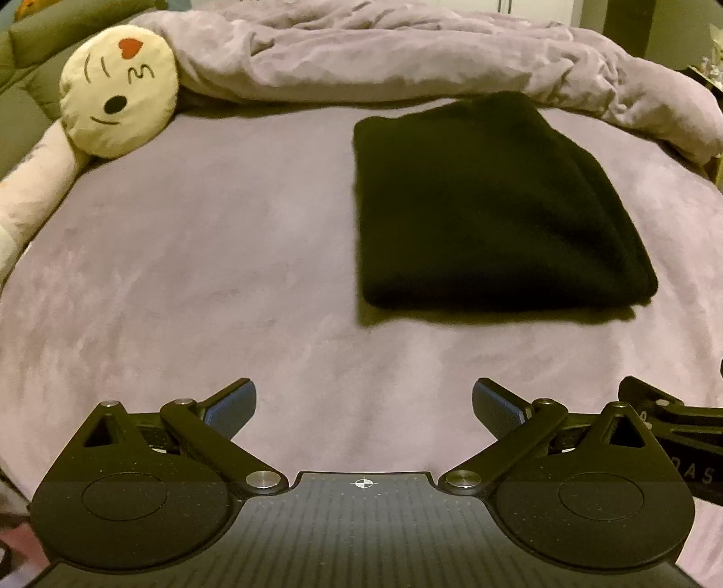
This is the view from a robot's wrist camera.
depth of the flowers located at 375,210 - not in this picture
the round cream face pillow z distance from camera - 17.4 inches
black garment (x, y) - 493,213
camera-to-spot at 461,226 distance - 9.9 inches
